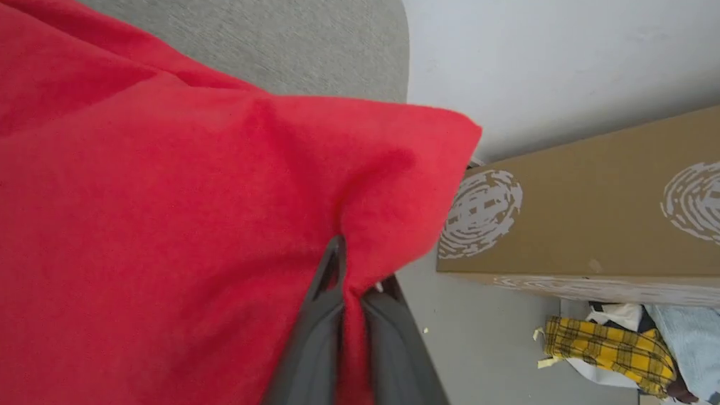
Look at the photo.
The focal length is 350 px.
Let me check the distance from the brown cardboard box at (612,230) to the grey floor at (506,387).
About 53.8 centimetres.

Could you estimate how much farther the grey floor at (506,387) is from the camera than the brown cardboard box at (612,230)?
About 33.0 centimetres.

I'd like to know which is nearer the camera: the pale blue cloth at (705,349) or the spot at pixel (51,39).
The spot at pixel (51,39).

